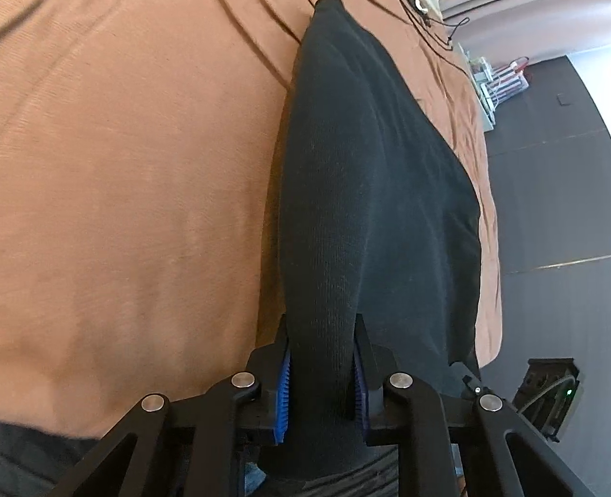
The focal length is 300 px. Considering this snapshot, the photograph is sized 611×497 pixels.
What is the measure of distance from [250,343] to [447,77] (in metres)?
0.668

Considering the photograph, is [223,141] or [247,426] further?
[223,141]

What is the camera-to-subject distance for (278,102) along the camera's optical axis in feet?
0.607

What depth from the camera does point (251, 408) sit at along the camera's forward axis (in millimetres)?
69

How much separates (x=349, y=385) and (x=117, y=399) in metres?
0.095

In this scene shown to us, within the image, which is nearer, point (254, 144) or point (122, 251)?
point (122, 251)

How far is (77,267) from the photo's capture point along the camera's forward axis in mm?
93

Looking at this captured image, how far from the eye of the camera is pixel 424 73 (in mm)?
442

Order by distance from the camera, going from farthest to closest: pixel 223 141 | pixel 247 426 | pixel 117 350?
pixel 223 141 → pixel 117 350 → pixel 247 426

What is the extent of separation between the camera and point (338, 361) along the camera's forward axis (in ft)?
0.308

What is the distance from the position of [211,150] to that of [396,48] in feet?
1.308

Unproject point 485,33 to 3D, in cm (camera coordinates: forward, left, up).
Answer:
(109.1, -97.6, 119.3)

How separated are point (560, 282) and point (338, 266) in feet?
4.969

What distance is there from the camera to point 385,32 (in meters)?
0.360

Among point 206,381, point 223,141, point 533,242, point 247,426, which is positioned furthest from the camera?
point 533,242

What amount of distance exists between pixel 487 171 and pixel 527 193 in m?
0.905

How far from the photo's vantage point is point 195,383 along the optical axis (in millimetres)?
121

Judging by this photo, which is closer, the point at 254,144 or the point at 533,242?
the point at 254,144

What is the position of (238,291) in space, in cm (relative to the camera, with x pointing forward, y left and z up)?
(14.8, 3.4, -2.2)

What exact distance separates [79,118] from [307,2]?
253 mm

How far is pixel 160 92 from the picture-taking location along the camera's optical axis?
0.397 feet

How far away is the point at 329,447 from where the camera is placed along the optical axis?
0.300 feet

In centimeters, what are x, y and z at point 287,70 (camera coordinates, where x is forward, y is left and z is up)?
(19.5, 1.5, 13.4)
